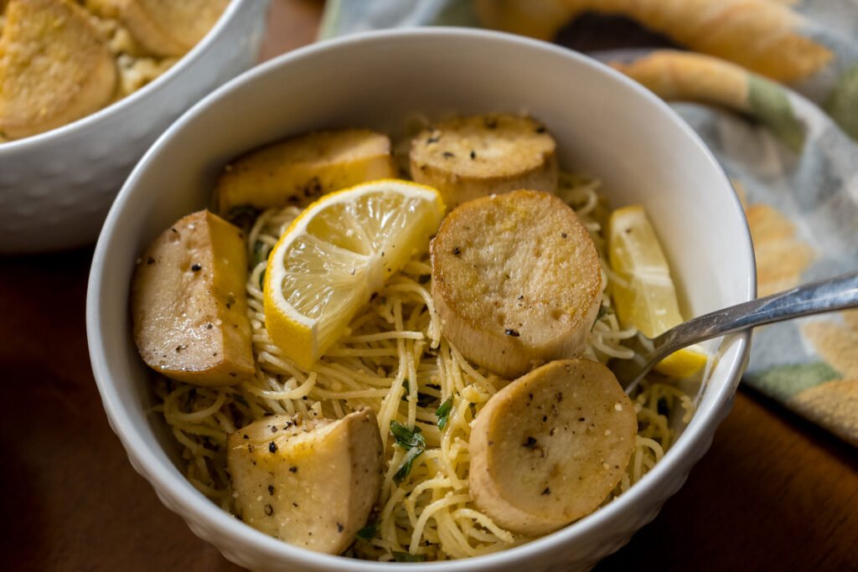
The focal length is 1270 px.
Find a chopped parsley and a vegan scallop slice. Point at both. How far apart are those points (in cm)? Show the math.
Chopped parsley: pixel (408, 444), depth ≈ 28.5 cm
Vegan scallop slice: pixel (515, 281), depth ≈ 29.1 cm
Difference across the image ≈ 4.4 cm
Depth difference = 29.1 − 28.5 = 0.6 cm
Straight-line distance = √(difference across the image² + depth difference²) = √(4.4² + 0.6²) = 4.4 cm
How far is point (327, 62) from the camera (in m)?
0.329
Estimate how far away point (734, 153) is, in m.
0.379
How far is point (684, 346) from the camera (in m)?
0.288
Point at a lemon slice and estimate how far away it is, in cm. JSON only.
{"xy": [343, 260], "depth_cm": 29.7}
